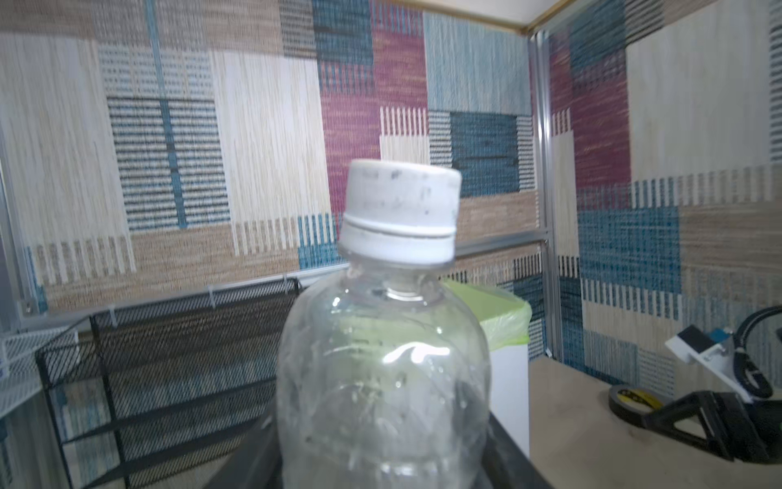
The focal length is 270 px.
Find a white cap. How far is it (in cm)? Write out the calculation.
Pixel: (403, 197)
Opposite edges: (346, 205), (456, 220)
Apparent size = sqrt((456 - 346)^2 + (220 - 205)^2) = 111 px
Real size ≈ 3.3 cm
Depth = focal length * real size / apparent size = 270 * 3.3 / 111 = 8.0 cm
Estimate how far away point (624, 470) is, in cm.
50.1
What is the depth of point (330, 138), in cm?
59.6
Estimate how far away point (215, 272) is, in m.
0.528
